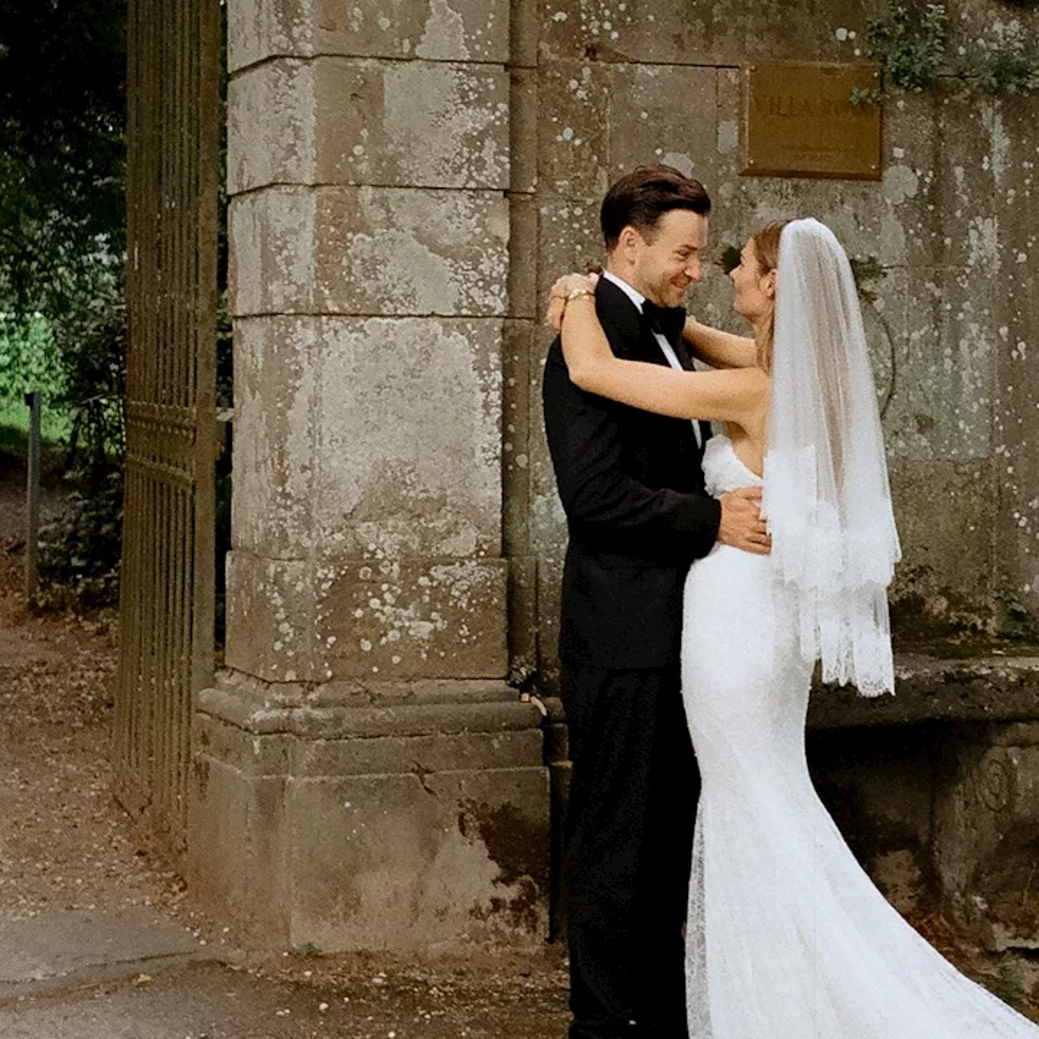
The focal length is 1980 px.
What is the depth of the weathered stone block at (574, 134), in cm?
530.9
